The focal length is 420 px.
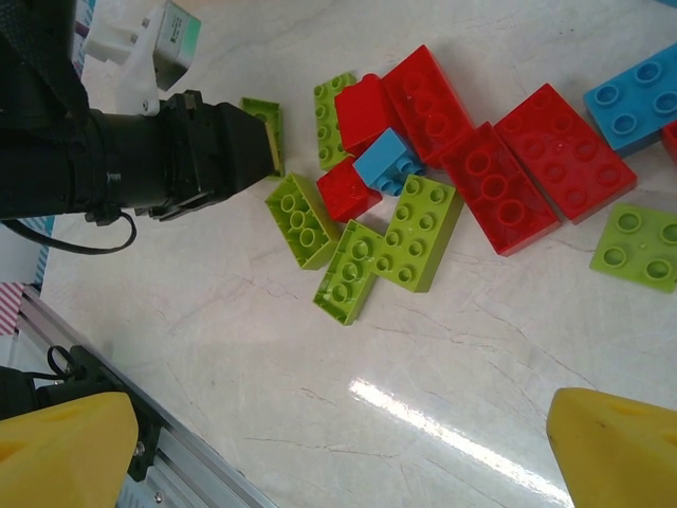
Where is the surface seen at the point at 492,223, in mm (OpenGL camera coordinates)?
(82, 16, -214)

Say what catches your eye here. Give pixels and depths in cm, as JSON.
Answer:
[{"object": "brick", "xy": [272, 111], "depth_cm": 33.5}]

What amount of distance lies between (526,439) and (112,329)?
438mm

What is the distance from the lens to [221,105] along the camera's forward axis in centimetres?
26.4

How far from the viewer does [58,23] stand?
0.163 metres

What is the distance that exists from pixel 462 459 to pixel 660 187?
17.1 centimetres

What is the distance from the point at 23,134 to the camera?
0.630 feet

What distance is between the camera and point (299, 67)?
33.1 cm

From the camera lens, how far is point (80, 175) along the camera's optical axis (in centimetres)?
21.2

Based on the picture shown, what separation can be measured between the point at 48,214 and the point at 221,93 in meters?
0.220

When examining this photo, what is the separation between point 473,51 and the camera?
0.811 feet

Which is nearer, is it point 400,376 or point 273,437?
point 400,376

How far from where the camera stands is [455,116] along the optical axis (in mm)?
229

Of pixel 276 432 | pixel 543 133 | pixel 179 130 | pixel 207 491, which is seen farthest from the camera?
pixel 207 491

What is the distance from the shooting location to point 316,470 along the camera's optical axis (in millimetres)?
291

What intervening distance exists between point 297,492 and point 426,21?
13.25 inches

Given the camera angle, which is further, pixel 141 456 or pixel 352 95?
pixel 141 456

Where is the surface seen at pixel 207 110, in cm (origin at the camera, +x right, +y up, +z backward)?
(-7.9, 9.1, -25.9)
